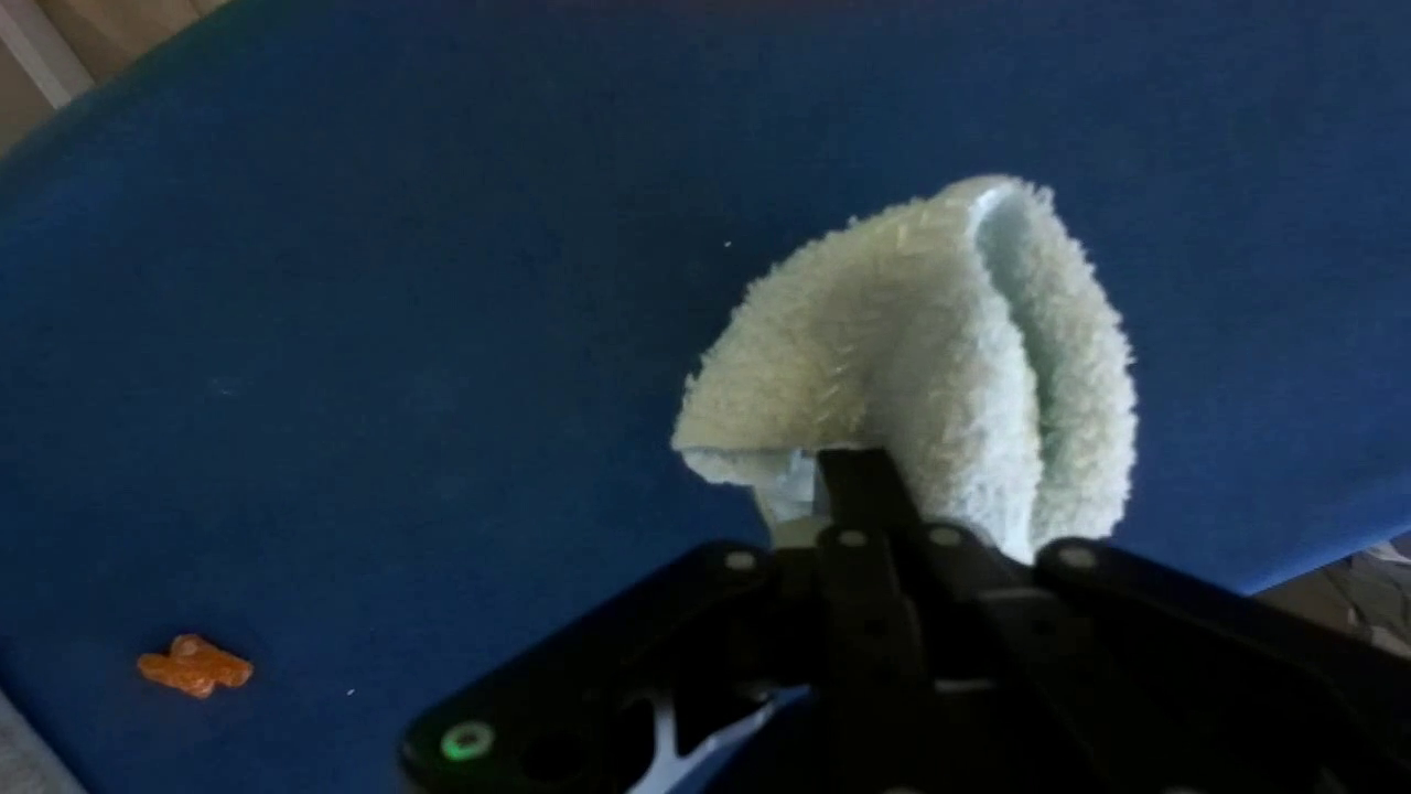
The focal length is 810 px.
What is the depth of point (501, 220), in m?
0.272
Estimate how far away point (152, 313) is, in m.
0.282
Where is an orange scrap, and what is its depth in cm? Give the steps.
Position in the image: (195, 666)
Edges: (184, 693), (205, 639)
Span in the image = √((205 - 184)² + (693 - 639)²) = 58 px
Real span ≈ 2.1 cm
Distance from the camera = focal length · real span / span in the image = 810 · 2.1 / 58 = 29.3 cm
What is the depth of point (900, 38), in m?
0.255
